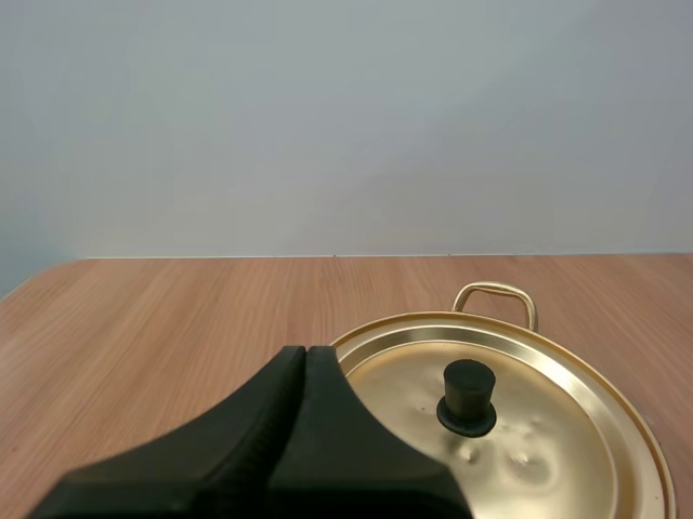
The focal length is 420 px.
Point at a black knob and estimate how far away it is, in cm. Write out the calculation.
Pixel: (468, 395)
Endpoints: (466, 359), (466, 436)
Size in the image = 436 − 359 = 77 px
Actual size ≈ 3.4 cm
Depth = focal length × actual size / size in the image = 420 × 3.4 / 77 = 18.5 cm
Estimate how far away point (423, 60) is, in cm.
40.7
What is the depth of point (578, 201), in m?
0.48
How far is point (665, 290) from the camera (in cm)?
43.4
